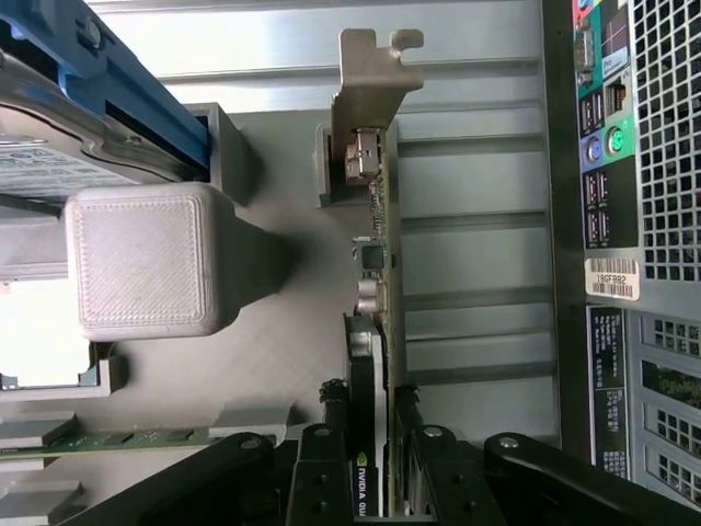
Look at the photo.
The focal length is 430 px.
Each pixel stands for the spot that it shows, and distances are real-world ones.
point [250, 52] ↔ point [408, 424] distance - 8 in.
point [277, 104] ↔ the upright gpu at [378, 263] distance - 5 in.
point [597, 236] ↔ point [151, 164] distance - 7 in.
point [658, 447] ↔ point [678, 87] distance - 6 in.
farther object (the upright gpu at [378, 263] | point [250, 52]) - Point [250, 52].
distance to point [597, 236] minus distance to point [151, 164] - 2 in.
